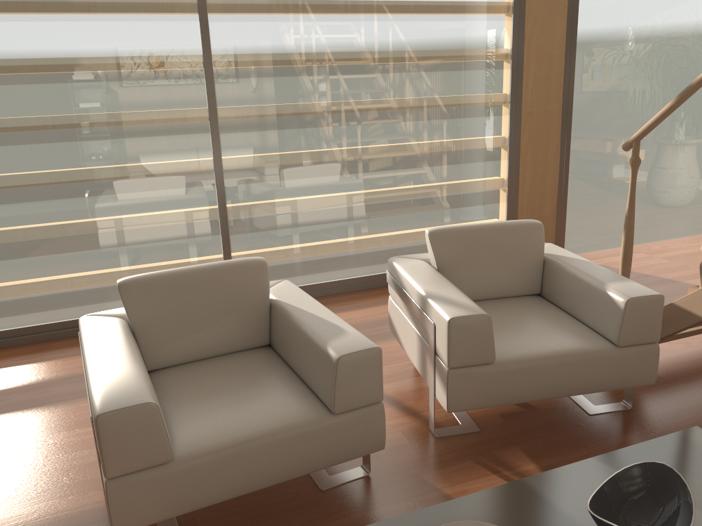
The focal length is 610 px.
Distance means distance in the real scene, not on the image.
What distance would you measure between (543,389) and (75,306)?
109 inches

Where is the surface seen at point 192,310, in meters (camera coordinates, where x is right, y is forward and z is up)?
(-0.61, 2.32, -0.18)

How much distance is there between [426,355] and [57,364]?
2.09m

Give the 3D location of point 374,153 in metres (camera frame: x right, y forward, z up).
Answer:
(0.16, 4.10, 0.74)

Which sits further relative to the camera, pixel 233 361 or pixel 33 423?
pixel 33 423

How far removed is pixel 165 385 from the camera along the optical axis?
2169 millimetres

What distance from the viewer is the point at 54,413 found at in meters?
2.80

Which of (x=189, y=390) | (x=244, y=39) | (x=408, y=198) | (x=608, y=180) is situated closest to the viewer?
(x=189, y=390)

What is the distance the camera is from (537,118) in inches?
177

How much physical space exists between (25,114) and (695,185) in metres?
5.14

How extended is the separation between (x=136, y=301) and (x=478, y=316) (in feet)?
4.13

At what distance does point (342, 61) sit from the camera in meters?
3.87

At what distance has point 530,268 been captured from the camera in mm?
2896

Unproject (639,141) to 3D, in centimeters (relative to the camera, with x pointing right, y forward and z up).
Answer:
(129, 271, 54)

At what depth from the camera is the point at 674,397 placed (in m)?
2.72

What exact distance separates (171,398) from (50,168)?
202 cm

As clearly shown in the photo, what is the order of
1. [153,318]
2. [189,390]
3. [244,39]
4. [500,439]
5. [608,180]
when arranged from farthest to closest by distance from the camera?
[608,180] → [244,39] → [500,439] → [153,318] → [189,390]

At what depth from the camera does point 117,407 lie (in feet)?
5.43

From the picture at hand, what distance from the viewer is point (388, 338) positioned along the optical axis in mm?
3479

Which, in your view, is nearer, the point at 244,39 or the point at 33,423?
the point at 33,423

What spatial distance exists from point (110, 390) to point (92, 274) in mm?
2124

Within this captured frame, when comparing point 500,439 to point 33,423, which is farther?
point 33,423

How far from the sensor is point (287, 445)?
6.25 ft
